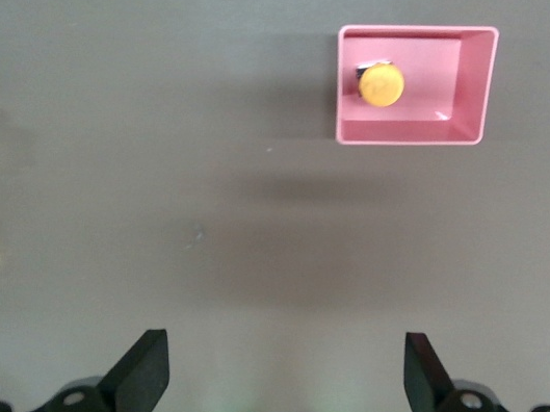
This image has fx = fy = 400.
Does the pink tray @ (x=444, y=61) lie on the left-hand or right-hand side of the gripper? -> Right
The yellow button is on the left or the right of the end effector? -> Right
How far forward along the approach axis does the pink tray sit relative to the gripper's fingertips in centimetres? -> Approx. 29.1 centimeters
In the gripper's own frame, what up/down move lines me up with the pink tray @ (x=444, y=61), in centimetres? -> Up by 17.3 centimeters
